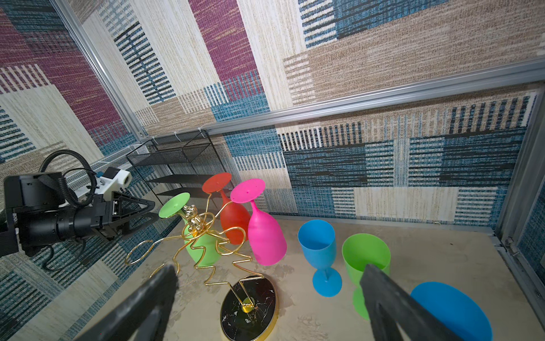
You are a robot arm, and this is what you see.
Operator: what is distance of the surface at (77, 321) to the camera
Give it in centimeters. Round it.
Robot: It's about 66 centimeters away.
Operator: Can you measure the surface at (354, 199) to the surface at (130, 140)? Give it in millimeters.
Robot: 939 millimeters or so.
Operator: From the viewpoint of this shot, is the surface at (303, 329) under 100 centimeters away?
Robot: yes
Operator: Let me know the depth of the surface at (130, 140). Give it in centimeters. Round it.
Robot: Depth: 84 centimeters.
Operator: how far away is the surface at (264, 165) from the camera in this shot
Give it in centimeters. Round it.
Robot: 71 centimeters, roughly.
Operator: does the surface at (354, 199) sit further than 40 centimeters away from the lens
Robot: yes
